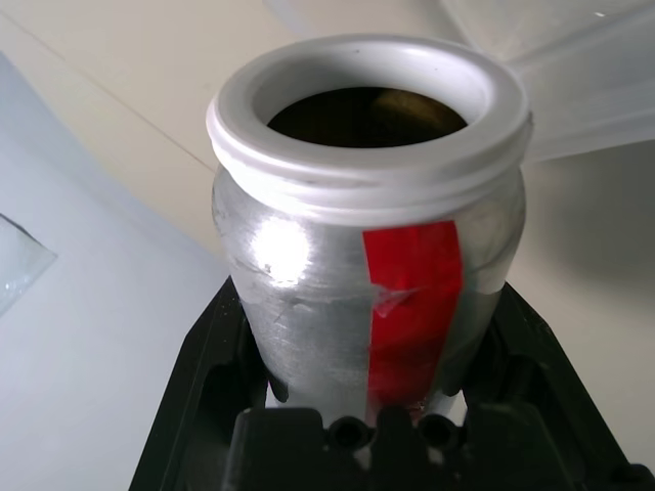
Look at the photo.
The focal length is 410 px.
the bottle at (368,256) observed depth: 5.7 cm
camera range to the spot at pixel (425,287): 5.9 cm
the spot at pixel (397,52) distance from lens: 7.5 cm
